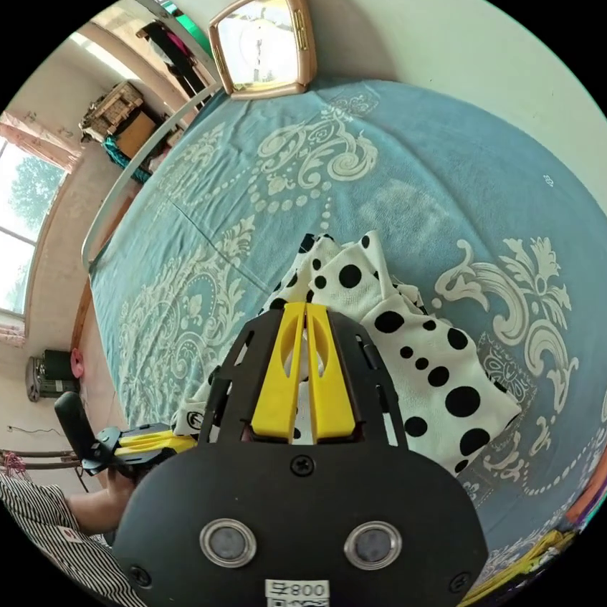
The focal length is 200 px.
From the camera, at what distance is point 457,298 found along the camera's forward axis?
0.206m

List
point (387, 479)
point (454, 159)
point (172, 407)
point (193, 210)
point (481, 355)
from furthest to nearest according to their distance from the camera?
point (193, 210) > point (172, 407) > point (454, 159) > point (481, 355) > point (387, 479)

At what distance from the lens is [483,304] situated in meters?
0.191

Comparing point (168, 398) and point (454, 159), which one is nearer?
point (454, 159)

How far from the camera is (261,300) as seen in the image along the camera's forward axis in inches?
11.64

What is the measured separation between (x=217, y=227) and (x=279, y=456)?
0.415 meters

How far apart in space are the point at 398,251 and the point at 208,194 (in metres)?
0.438

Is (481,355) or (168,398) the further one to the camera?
(168,398)

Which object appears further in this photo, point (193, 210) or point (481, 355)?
point (193, 210)

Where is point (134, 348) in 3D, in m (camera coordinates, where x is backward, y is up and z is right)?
(-0.392, -0.108, -0.426)

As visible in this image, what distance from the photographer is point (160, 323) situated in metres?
0.370

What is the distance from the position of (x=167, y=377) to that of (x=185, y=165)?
0.656 metres

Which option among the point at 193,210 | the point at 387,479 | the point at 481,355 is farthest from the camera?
the point at 193,210

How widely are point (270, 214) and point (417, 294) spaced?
266mm

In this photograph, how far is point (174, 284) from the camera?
38.0 cm

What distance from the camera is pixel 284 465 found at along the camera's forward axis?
1.71 inches

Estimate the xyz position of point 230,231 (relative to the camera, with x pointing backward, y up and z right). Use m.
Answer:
(-0.356, 0.138, -0.138)

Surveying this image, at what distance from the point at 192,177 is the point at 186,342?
1.572 feet

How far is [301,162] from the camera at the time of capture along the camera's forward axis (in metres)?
0.338

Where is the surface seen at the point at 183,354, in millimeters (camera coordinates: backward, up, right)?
(-328, -92, -223)

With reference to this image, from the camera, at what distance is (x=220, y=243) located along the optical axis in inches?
14.06

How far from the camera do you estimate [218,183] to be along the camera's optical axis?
0.414m

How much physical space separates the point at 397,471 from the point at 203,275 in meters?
0.393
